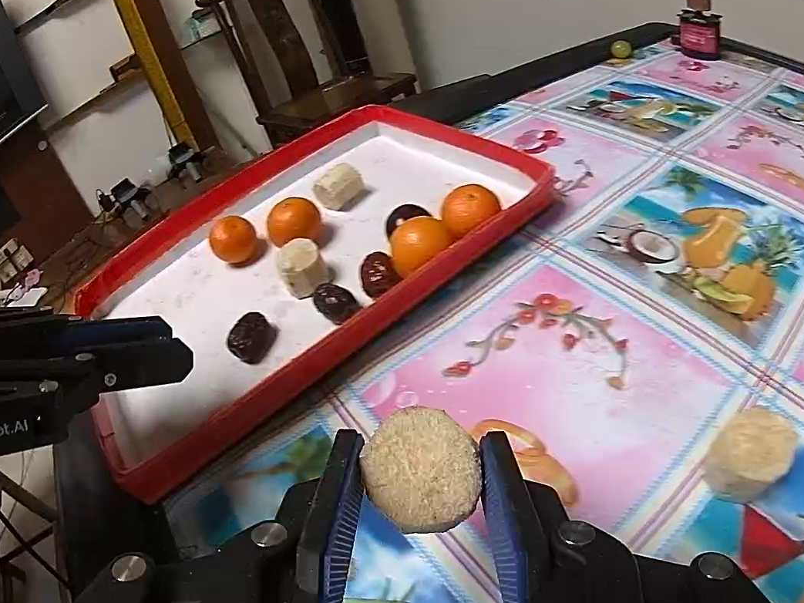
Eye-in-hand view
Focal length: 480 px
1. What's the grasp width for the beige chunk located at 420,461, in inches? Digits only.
1.2
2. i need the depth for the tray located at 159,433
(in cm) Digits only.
22.6
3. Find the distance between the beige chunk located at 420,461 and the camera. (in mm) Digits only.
110
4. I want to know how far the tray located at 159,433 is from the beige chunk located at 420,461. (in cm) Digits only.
18.5
